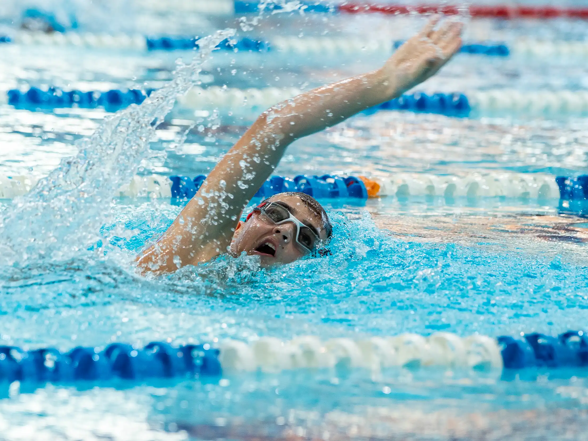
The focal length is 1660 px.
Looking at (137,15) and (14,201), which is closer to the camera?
(14,201)

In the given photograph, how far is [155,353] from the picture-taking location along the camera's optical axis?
13.1ft

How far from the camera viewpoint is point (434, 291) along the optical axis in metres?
5.26

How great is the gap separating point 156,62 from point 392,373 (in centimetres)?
968

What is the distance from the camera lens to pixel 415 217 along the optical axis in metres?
7.43

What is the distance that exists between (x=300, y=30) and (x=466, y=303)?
12.5 metres

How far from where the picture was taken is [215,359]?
4.06 metres

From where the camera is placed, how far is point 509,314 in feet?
16.1

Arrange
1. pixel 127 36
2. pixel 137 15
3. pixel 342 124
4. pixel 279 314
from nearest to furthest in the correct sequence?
pixel 279 314, pixel 342 124, pixel 127 36, pixel 137 15

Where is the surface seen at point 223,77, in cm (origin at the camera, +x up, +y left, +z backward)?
(109, 54, -1259)

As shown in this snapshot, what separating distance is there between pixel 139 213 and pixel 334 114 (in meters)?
2.73

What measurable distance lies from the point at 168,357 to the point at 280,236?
1.11 metres

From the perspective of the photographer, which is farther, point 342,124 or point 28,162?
point 342,124

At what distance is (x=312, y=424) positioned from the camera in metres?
3.53

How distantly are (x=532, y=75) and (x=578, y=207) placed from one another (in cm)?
619

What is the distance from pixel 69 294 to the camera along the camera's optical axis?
463 centimetres

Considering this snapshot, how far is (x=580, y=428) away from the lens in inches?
141

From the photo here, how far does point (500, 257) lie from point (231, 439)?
9.21ft

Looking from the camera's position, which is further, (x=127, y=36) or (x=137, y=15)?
(x=137, y=15)

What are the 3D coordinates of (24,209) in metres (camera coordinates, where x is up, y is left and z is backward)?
(0.03, 0.80, -4.95)

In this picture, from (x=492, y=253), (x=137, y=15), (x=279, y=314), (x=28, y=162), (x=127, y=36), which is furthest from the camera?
(x=137, y=15)

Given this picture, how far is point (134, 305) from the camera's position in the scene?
181 inches

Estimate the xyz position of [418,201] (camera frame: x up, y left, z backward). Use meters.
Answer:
(0.09, -0.60, -8.02)
